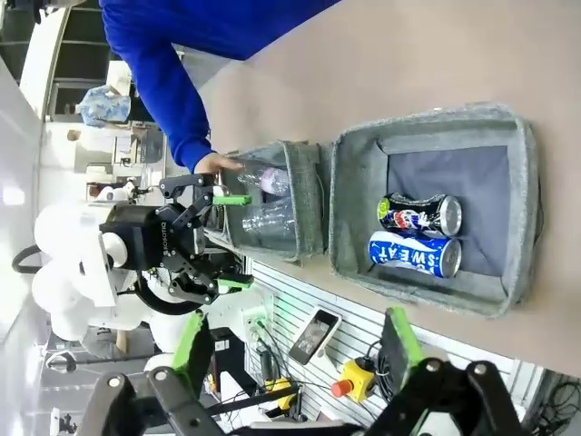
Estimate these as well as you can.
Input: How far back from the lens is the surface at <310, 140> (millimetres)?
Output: Measured from the camera, the surface at <310, 140> is 671 millimetres away.
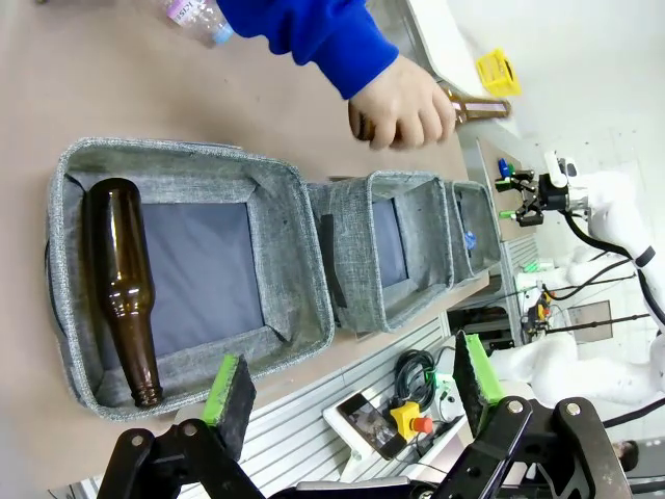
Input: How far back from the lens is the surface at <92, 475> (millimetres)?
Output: Measured from the camera, the surface at <92, 475> is 260 millimetres away.
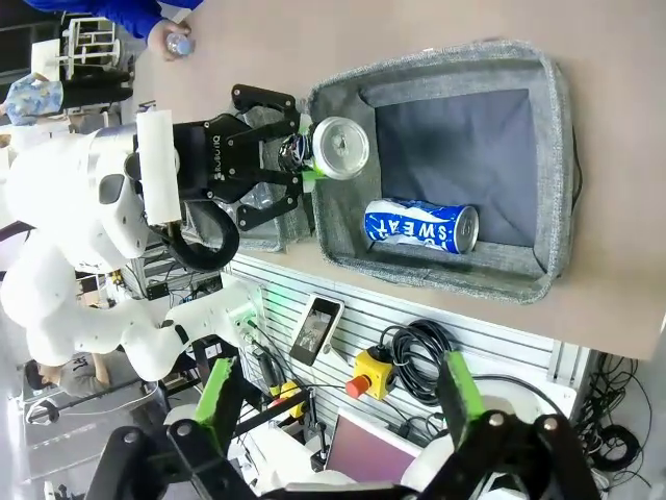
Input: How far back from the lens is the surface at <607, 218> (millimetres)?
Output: Measured from the camera, the surface at <607, 218> is 289 millimetres away.
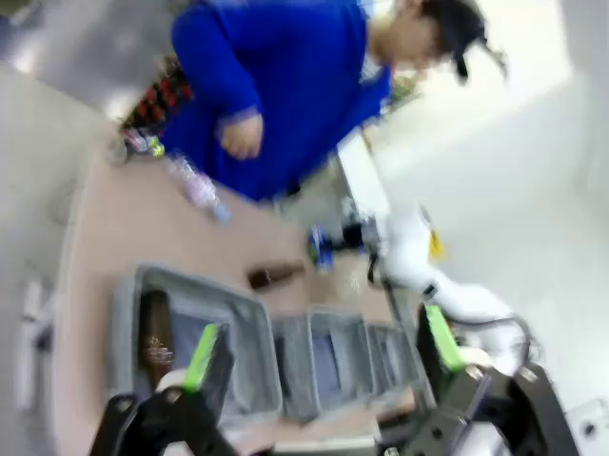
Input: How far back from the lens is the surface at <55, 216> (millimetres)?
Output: Measured from the camera, the surface at <55, 216> is 1146 millimetres away.
